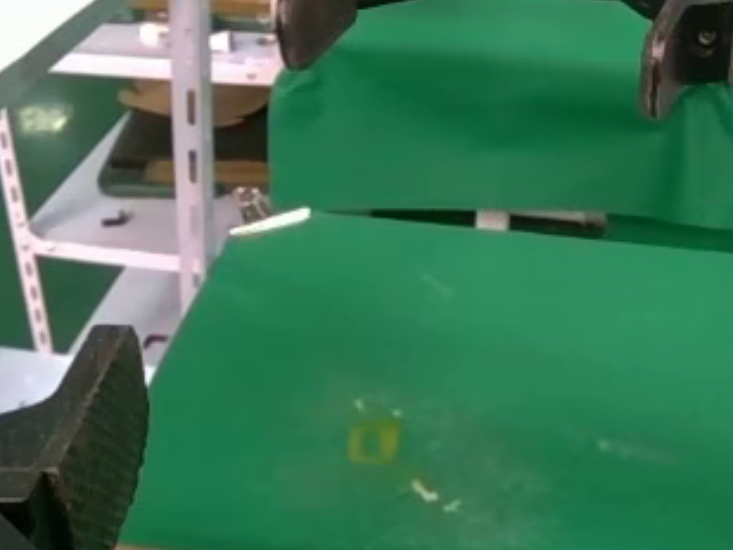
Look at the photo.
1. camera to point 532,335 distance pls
approximately 30.4 in
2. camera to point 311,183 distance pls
approximately 56.9 in
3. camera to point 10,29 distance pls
approximately 19.9 in
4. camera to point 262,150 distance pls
approximately 74.5 in
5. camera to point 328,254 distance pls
approximately 33.7 in
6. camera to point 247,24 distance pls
approximately 66.0 in
